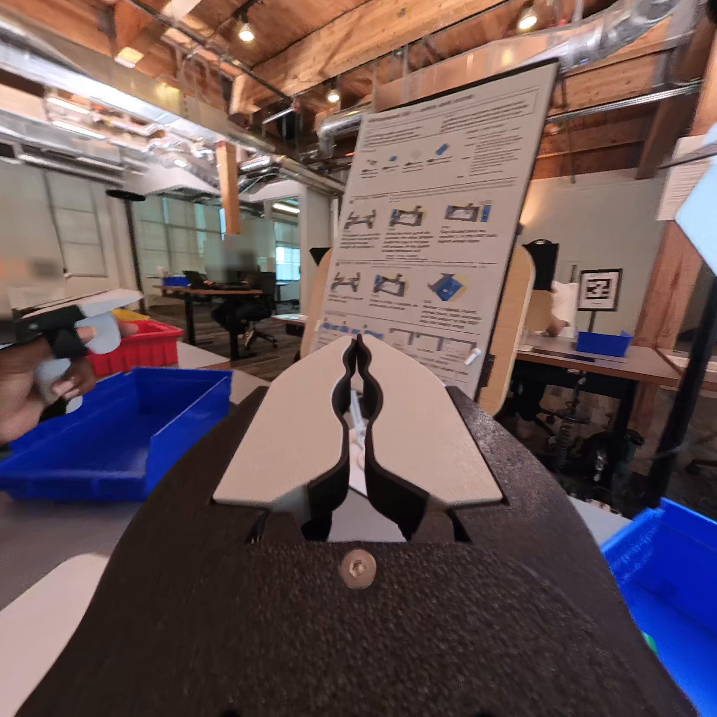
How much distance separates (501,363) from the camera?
0.35m

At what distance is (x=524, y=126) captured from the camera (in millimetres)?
372

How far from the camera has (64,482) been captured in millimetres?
383

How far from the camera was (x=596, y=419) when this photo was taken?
252.2cm

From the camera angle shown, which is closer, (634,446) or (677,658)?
(677,658)

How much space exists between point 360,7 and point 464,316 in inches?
155.51

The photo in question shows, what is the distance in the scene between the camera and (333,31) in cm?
295.2

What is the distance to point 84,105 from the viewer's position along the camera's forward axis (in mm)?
3943

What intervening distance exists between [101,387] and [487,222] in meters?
0.69

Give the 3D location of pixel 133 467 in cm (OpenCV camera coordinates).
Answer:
(-35.3, 17.1, 47.1)

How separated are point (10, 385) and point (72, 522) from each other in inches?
8.25

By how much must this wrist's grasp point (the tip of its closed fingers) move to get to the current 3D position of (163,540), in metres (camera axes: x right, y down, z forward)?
(-0.037, 0.043, -0.087)

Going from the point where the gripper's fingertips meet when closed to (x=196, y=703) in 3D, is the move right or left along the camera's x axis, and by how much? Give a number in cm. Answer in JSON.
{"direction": "left", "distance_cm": 2.0}

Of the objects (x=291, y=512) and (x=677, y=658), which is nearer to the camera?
(x=291, y=512)

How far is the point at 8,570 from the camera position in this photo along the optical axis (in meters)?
0.31

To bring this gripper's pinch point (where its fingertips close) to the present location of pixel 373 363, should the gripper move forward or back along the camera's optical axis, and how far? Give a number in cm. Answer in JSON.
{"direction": "back", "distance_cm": 3.7}

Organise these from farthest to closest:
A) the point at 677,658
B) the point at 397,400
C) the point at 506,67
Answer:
1. the point at 506,67
2. the point at 677,658
3. the point at 397,400

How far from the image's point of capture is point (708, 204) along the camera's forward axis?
30.0 cm

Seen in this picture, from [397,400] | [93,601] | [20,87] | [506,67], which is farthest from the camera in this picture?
[20,87]

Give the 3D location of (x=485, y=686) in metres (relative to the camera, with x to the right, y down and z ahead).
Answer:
(0.016, 0.042, 0.038)

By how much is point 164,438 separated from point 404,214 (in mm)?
466

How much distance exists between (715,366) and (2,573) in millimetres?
2148

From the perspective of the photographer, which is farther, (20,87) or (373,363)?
(20,87)

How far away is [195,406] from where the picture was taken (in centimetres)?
48.4

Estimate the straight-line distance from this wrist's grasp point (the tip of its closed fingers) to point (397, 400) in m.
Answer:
0.06

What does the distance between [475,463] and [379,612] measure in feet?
0.13

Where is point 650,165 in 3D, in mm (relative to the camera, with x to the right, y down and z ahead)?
(4354, -2874, 4482)
